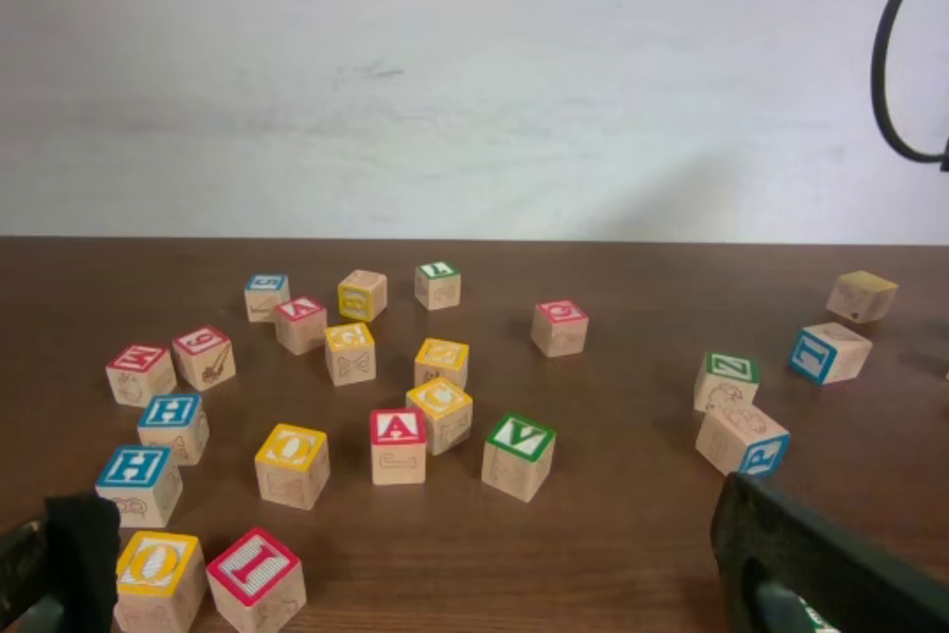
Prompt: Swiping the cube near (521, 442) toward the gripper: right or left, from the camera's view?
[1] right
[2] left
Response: 2

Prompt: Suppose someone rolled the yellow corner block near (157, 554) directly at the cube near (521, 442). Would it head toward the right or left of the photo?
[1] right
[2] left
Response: 1

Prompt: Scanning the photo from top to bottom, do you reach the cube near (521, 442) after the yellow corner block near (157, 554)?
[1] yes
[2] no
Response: 2

